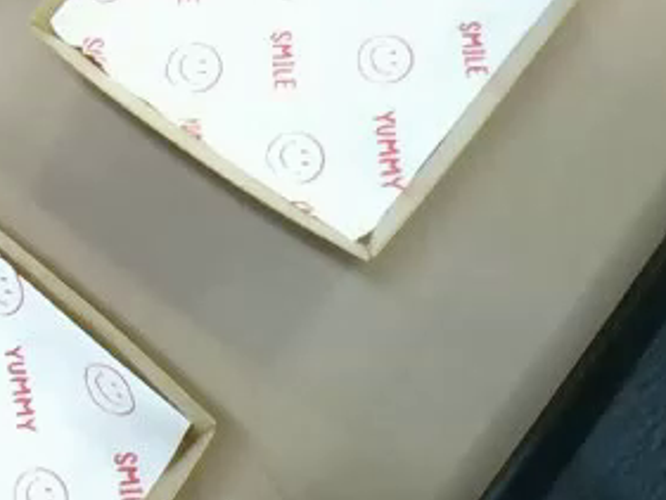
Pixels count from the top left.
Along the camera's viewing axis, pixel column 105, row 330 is 248mm out.
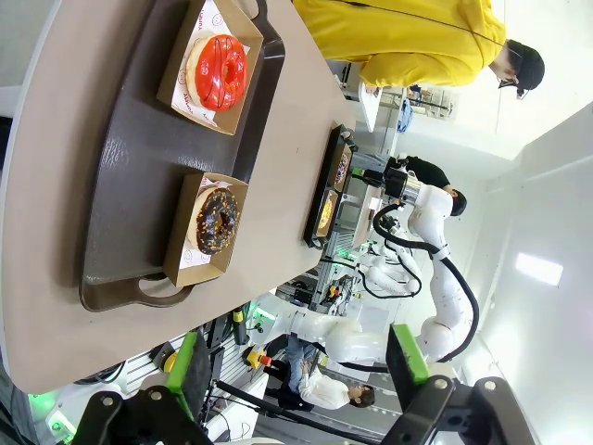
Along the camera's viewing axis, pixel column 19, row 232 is 207mm out.
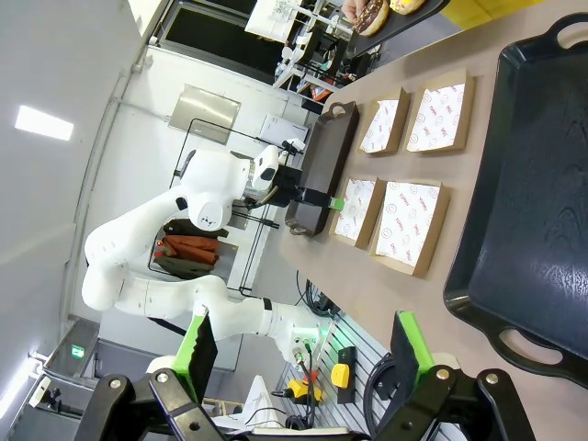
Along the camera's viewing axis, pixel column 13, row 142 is 1636mm out.
